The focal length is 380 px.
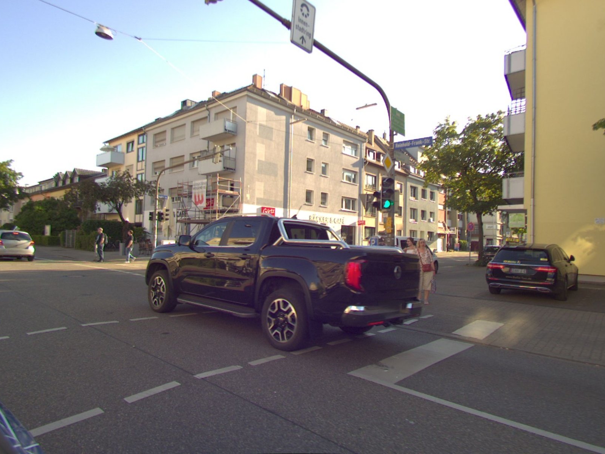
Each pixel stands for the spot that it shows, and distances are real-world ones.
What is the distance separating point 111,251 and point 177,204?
7.17 m

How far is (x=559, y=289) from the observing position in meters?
9.42

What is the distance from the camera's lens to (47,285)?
982 centimetres

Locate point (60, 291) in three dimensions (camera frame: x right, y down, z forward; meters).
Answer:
(-5.71, 1.48, 8.86)

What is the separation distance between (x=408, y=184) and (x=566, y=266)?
40.2m

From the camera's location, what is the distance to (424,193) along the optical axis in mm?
53190

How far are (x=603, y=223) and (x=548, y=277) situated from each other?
24.0ft

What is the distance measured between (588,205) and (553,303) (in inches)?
295

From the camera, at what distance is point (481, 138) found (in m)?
28.3

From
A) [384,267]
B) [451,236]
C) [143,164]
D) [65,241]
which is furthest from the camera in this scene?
[451,236]

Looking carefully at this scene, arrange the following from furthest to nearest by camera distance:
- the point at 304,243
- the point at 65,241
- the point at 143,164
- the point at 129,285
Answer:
the point at 143,164
the point at 65,241
the point at 129,285
the point at 304,243

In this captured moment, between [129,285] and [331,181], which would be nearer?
[129,285]

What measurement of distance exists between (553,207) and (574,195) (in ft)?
2.68

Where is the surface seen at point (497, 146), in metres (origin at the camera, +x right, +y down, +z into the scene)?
(13.88, -5.58, 26.92)

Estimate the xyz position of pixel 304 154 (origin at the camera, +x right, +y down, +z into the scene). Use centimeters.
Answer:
(20, -628, 3355)

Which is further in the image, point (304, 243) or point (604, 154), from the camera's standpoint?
point (604, 154)

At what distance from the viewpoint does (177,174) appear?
113ft

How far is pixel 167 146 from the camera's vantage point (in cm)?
3594

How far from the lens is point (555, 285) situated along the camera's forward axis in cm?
937

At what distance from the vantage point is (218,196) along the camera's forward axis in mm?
28059

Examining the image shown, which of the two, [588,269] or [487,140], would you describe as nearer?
[588,269]

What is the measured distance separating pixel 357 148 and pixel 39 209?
115ft

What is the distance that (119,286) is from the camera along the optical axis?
1007 cm
